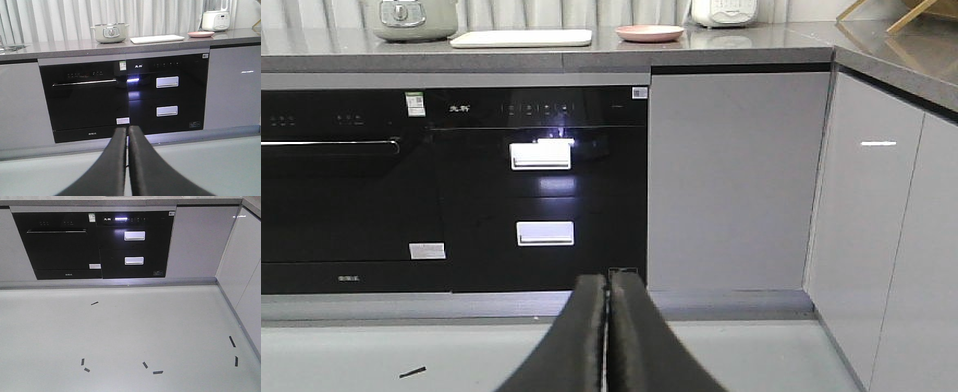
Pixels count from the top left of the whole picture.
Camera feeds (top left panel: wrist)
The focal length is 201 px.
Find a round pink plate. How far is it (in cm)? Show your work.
Position in the image: (200, 34)
Endpoints: (188, 34), (213, 34)
Apparent size = 213 - 188 = 25 px
Real size ≈ 18.1 cm
Depth = focal length * real size / apparent size = 201 * 18.1 / 25 = 145.5 cm
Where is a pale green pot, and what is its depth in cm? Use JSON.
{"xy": [109, 33], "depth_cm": 146.4}
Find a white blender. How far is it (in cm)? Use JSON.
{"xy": [216, 16], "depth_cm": 172.6}
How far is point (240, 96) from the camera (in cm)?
154.1
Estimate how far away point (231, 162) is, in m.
1.41
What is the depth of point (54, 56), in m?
1.33
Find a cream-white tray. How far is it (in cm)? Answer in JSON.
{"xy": [157, 38], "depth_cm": 155.2}
